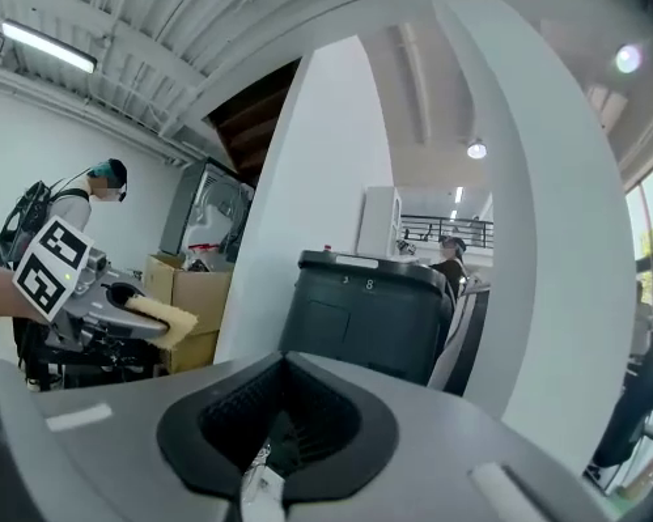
| measured depth of the scrubber at 177,322 | 204 millimetres |
| measured depth of the spot at 385,263 | 556 millimetres |
| measured depth of the spot at 440,194 | 4810 millimetres |
| measured depth of the spot at 149,274 | 734 millimetres |
| measured depth of the spot at 139,272 | 816 millimetres |
| measured depth of the spot at 448,223 | 5173 millimetres |
| the spot at 225,225 depth from viewpoint | 1528 millimetres |
| depth to the spot at 457,175 | 4242 millimetres |
